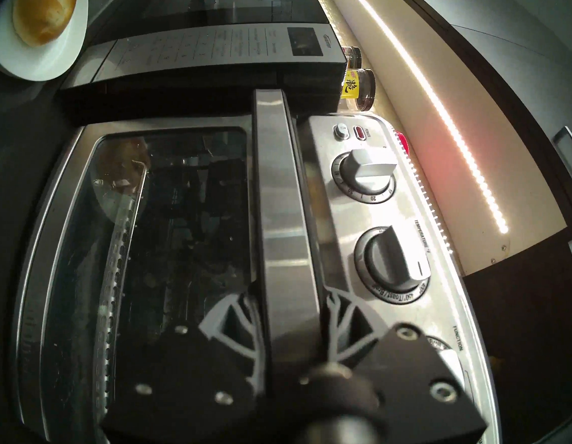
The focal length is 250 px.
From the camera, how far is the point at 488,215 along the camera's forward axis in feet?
1.442

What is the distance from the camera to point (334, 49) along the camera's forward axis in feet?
0.738

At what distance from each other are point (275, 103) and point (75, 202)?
6.51 inches

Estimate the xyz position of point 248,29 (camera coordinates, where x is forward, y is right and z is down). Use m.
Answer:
(0.238, -0.041, -0.207)

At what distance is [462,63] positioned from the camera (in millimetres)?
407

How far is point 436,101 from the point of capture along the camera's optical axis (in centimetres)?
54.8

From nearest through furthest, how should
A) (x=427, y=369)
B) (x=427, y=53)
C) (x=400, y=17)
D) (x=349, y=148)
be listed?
(x=427, y=369)
(x=349, y=148)
(x=427, y=53)
(x=400, y=17)

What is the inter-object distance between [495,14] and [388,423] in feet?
3.308

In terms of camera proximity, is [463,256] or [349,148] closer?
[349,148]

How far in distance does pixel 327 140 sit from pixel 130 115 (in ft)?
0.635

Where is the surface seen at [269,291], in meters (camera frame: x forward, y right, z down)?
(0.096, -0.007, 0.027)

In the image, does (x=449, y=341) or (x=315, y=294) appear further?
(x=449, y=341)

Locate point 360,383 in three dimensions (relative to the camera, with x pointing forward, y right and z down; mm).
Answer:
(54, 17, 38)

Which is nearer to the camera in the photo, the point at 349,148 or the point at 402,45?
the point at 349,148

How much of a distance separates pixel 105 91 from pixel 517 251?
24.91 inches

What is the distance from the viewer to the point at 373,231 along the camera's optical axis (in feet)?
0.515

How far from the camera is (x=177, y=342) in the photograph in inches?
2.81

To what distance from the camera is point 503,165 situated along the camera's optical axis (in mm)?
371

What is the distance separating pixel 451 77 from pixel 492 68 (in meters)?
0.138

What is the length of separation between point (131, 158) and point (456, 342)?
0.280 meters

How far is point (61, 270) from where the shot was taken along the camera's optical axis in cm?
15.0

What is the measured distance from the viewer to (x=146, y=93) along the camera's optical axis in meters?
0.213

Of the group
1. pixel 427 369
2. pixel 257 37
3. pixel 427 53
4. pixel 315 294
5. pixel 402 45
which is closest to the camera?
pixel 427 369
